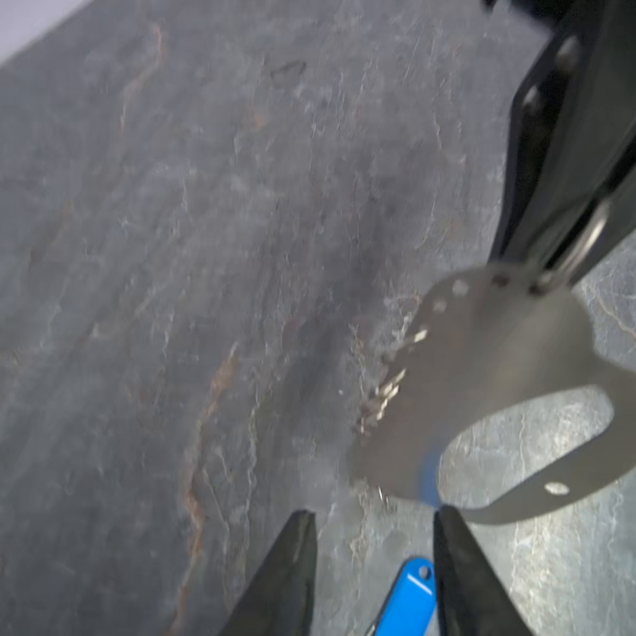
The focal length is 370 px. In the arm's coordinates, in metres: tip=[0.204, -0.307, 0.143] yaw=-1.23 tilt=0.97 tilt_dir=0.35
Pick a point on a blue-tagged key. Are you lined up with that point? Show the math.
Blue-tagged key: pixel (395, 634)
Where the gripper would land if it went straight down: (368, 537)
Error right in the image ≈ 0.013 m
Error up in the image ≈ -0.041 m
Image right, in the arm's axes = (cos(yaw), sin(yaw)) = (cos(-1.23), sin(-1.23)) = (0.334, -0.942)
Image up, in the arm's axes = (-sin(yaw), cos(yaw)) = (0.942, 0.334)
Move = error right × image right + error up × image up = 0.013 × (0.334, -0.942) + (-0.041) × (0.942, 0.334) = (-0.034, -0.026) m
Goal = tip + move = (0.204, -0.307) + (-0.034, -0.026) = (0.170, -0.333) m
Length of the move = √((-0.034)² + (-0.026)²) = 0.043 m
Lined up (within 0.02 m)? 0.043 ≥ 0.02, so no
